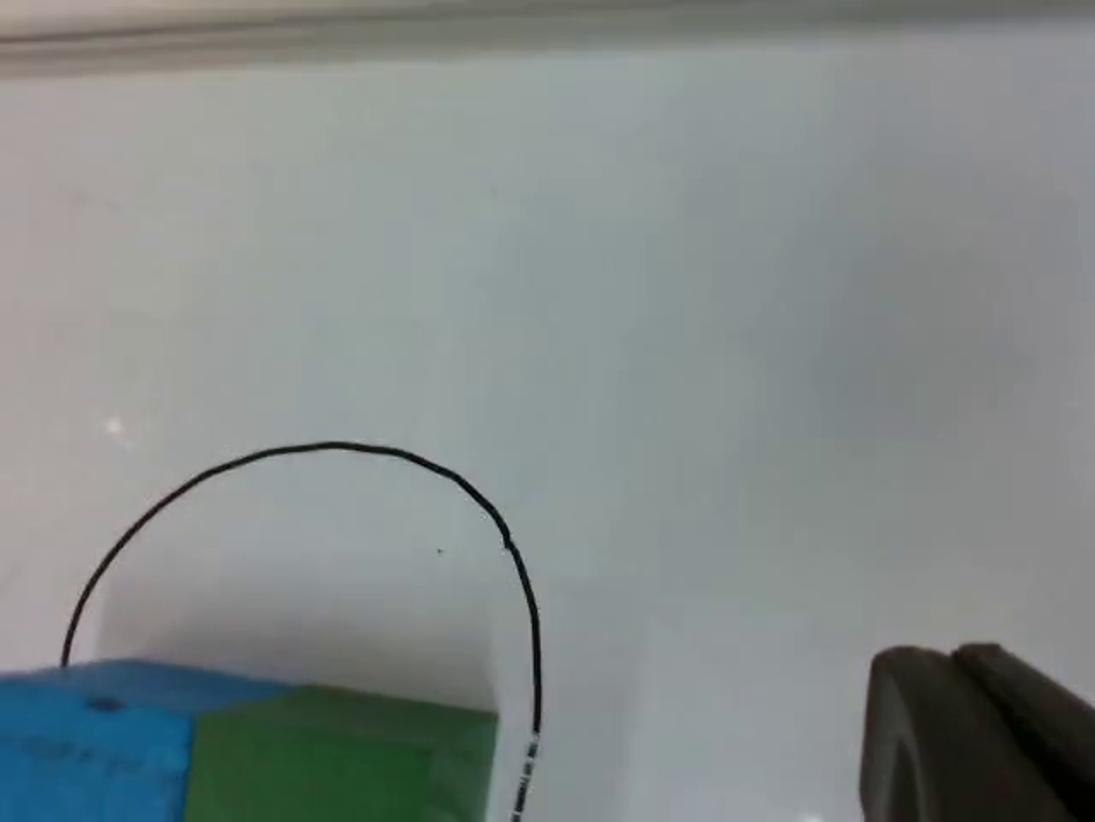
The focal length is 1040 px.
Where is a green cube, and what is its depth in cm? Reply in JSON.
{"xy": [317, 754], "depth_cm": 20.3}
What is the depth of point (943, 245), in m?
0.235
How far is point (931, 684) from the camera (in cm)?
10.6
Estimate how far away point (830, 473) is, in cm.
23.7
